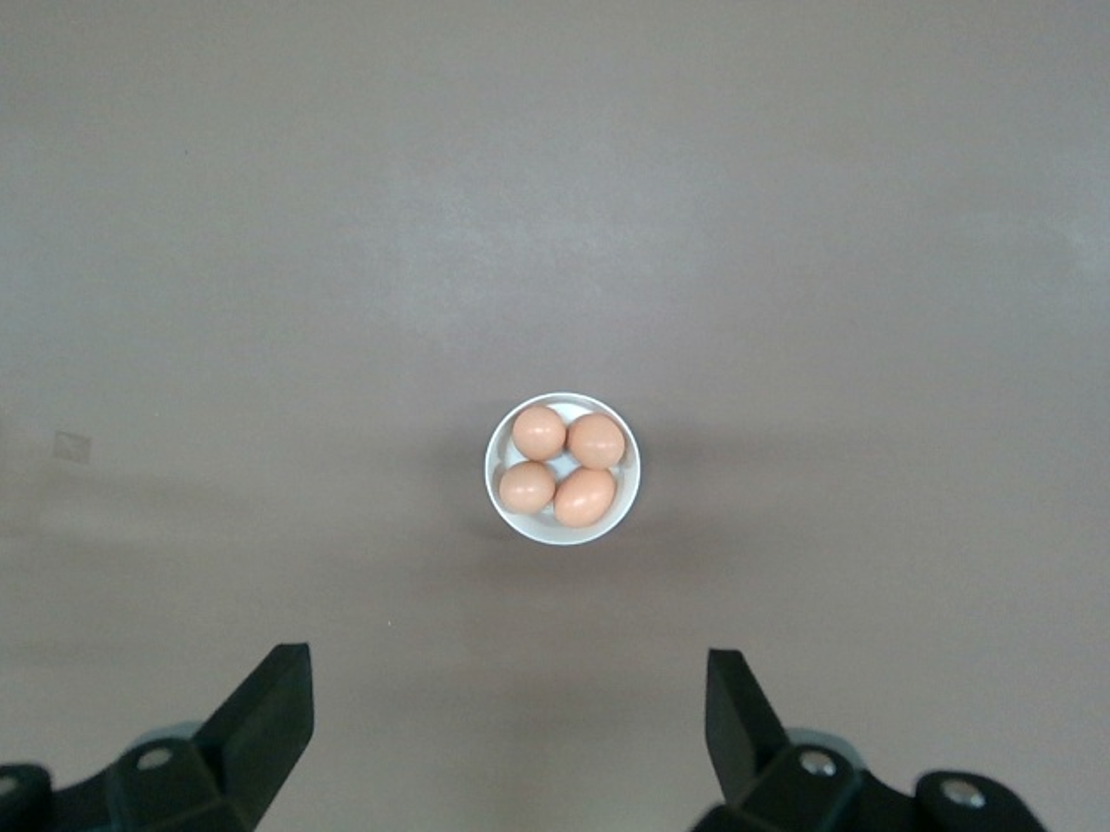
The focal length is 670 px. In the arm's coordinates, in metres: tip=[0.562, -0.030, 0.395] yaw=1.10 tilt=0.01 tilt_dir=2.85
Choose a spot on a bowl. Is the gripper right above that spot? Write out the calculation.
Bowl: pixel (562, 470)
Going straight down, the gripper lands at: (541, 449)
Offset right in the picture ~ 0.016 m
Offset up in the picture ~ -0.021 m
Picture right, in the arm's axes = (cos(yaw), sin(yaw)) = (cos(1.10), sin(1.10)) = (0.454, 0.891)
Picture up, in the arm's axes = (-sin(yaw), cos(yaw)) = (-0.891, 0.454)
Move = offset right * picture right + offset up * picture up = 0.016 * (0.454, 0.891) + (-0.021) * (-0.891, 0.454) = (0.026, 0.005) m
Target = tip + move = (0.562, -0.030) + (0.026, 0.005) = (0.588, -0.025) m
Length of the move = sqrt(0.026**2 + 0.005**2) = 0.026 m
Lined up (within 0.02 m)? 0.026 >= 0.02, so no
